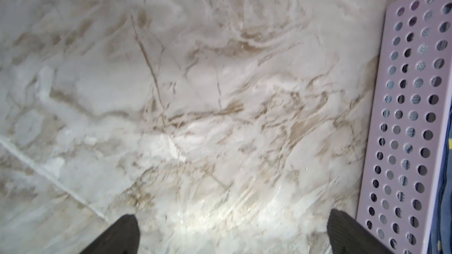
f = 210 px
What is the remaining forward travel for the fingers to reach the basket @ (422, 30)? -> 0.143 m
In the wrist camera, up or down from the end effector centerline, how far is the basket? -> 0.058 m up
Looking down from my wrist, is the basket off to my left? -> No
